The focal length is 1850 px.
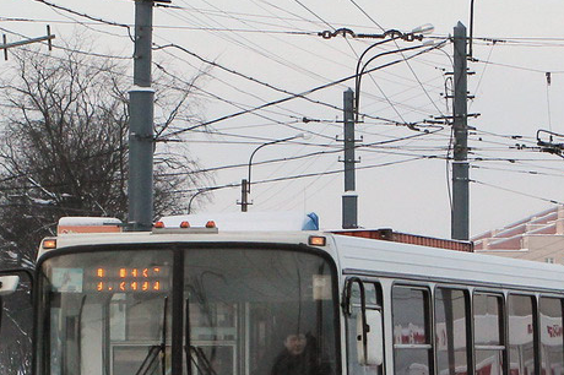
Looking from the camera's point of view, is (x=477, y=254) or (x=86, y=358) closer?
(x=86, y=358)

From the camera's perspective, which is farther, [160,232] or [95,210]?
[95,210]

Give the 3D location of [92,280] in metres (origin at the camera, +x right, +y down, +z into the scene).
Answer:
(-1.24, 0.61, 12.22)

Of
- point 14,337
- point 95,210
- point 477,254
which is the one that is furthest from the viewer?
point 14,337

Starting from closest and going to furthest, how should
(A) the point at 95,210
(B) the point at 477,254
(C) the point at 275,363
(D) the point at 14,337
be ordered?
(C) the point at 275,363
(B) the point at 477,254
(A) the point at 95,210
(D) the point at 14,337

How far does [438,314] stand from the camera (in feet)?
45.5

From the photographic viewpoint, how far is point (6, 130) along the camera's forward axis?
236ft

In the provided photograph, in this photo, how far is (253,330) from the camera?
467 inches

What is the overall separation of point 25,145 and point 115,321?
198 feet

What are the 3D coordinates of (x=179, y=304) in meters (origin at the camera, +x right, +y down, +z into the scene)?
(-0.66, 0.76, 11.97)

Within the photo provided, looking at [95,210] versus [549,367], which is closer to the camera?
[549,367]

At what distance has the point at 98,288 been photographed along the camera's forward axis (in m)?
12.2

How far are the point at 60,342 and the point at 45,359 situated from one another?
19 centimetres

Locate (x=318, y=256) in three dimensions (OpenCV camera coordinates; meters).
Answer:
(0.23, 0.45, 11.99)

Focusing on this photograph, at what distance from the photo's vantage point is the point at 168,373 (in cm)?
1185

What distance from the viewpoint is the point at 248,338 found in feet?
38.8

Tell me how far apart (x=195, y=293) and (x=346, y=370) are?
43.2 inches

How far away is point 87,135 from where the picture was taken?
71.4 metres

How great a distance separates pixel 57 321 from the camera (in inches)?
482

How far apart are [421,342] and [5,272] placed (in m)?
3.13

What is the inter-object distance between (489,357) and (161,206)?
56.9 metres

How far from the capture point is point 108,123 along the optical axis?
70.7 m

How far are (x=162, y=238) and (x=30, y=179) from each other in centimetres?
5027
